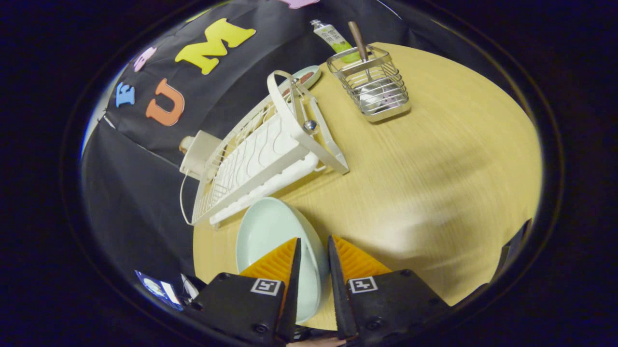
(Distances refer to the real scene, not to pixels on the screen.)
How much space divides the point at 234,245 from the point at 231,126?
28.34 inches

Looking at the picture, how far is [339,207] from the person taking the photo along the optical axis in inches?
6.44

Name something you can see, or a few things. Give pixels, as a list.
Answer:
- basket [373, 86]
- dish rack [256, 159]
- small dish [309, 74]
- plate [270, 231]
- black cloth wall [130, 193]
- green tube [333, 36]

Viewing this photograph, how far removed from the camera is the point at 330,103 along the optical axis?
0.919 feet

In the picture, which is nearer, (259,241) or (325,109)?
(259,241)

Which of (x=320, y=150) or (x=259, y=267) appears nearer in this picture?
(x=259, y=267)

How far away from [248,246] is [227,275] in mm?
185

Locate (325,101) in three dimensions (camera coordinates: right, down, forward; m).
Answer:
(0.025, -0.187, 0.296)

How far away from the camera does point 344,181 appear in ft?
0.58

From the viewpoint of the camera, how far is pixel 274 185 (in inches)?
7.60

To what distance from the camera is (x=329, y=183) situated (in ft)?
0.62

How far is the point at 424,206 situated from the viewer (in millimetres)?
113

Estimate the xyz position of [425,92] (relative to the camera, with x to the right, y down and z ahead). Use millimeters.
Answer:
(182, -158, 162)

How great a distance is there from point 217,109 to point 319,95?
2.002 ft

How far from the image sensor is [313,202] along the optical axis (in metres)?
0.19

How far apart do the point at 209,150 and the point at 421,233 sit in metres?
0.69

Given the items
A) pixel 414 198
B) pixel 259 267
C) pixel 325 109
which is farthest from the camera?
pixel 325 109

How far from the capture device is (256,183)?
0.587 feet
